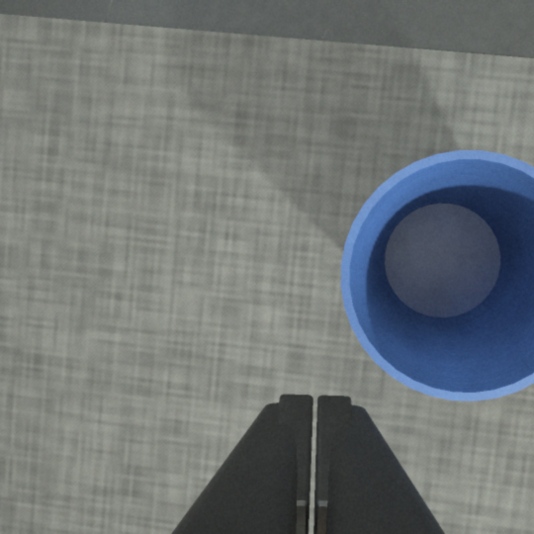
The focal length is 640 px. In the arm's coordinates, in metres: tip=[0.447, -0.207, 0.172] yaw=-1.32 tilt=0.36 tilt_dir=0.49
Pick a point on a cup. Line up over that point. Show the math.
Cup: at (468, 275)
Going straight down, the gripper lands at: (356, 288)
Gap right in the image ≈ 0.053 m
Gap up in the image ≈ 0.009 m
Image right, in the arm's axes = (cos(yaw), sin(yaw)) = (cos(-1.32), sin(-1.32)) = (0.248, -0.969)
Image up, in the arm's axes = (-sin(yaw), cos(yaw)) = (0.969, 0.248)
Move = gap right * image right + gap up * image up = 0.053 * (0.248, -0.969) + 0.009 * (0.969, 0.248) = (0.022, -0.049) m
New position = tip + move = (0.447, -0.207) + (0.022, -0.049) = (0.469, -0.256) m
Distance to move = sqrt(0.022^2 + (-0.049)^2) = 0.054 m
Lined up already (within 0.02 m)? 0.054 >= 0.02, so no
